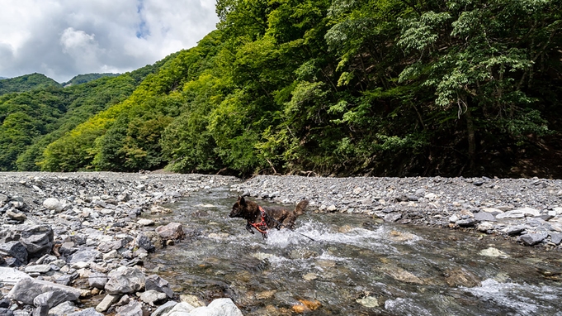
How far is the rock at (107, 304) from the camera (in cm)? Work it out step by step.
Endpoints: (97, 311), (116, 294)
True size: about 29.3 cm
Size in pixels = sqrt((116 - 97)^2 + (311 - 294)^2) = 25 px
Focal length: about 270 px
Distance = focal length * true size / size in pixels = 270 * 29.3 / 25 = 316.4 cm
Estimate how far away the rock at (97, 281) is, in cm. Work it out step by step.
Endpoints: (87, 280), (107, 280)
True size: about 25.9 cm
Size in pixels = 107 - 87 = 20 px
Distance = focal length * true size / size in pixels = 270 * 25.9 / 20 = 349.6 cm
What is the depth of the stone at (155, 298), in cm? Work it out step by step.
Endpoints: (143, 302), (164, 293)
True size: about 29.2 cm
Size in pixels = sqrt((164 - 143)^2 + (302 - 293)^2) = 23 px
Distance = focal length * true size / size in pixels = 270 * 29.2 / 23 = 342.8 cm
